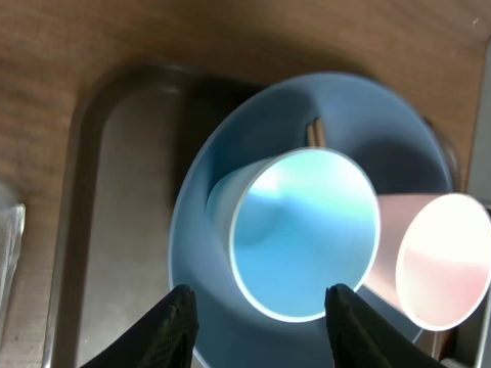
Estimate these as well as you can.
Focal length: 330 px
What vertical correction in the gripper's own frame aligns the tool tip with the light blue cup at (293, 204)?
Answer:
Down 3.8 centimetres
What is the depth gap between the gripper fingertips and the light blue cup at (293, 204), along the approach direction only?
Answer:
~12.3 centimetres
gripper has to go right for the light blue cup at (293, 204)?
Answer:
Yes
